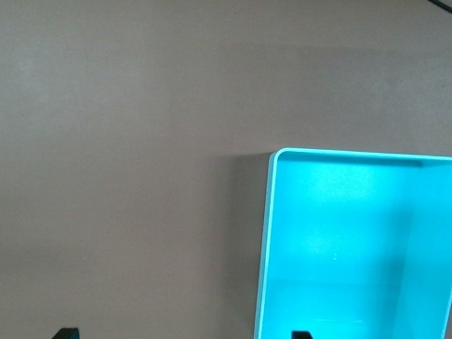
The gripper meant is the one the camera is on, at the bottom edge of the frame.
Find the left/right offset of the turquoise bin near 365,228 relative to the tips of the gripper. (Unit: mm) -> Right 232 millimeters
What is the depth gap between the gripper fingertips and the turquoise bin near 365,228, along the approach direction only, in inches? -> 13.6 inches
